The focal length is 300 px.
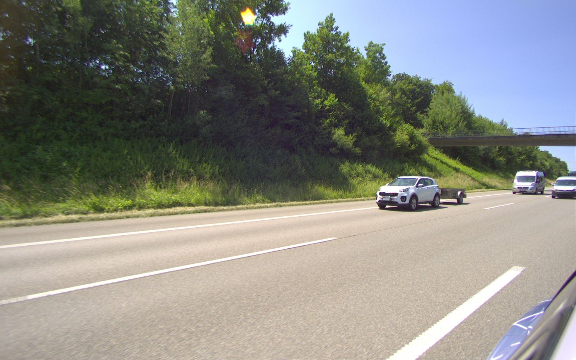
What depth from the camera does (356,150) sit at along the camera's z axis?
3149cm

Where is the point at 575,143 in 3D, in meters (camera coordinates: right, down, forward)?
(40.43, -4.43, 41.32)

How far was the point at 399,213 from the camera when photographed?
12972 millimetres

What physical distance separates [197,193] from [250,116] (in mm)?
10280

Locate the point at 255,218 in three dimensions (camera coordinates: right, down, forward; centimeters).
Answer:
(-106, 149, 1103)

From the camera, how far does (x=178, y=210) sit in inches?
494

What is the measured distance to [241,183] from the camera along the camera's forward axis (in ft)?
65.3

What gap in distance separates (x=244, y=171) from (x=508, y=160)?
8339 centimetres

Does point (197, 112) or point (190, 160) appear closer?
point (190, 160)

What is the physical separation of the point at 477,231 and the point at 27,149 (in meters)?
19.5

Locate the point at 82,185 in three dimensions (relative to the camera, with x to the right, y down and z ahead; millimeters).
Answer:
(-8920, 396, 13186)

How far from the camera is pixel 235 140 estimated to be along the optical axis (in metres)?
23.1

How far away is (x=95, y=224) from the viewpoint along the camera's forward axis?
951cm

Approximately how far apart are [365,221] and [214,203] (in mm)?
8467

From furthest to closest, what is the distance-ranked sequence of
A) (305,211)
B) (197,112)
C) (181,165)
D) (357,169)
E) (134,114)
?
(357,169) → (197,112) → (134,114) → (181,165) → (305,211)

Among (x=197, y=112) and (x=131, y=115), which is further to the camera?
(x=197, y=112)

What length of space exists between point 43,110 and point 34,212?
26.0ft

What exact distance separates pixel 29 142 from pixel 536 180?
140ft

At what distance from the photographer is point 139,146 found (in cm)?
1838

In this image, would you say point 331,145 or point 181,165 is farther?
point 331,145

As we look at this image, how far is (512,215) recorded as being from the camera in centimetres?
1215

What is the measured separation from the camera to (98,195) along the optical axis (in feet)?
43.8

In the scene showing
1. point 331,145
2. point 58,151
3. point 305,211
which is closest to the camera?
point 305,211
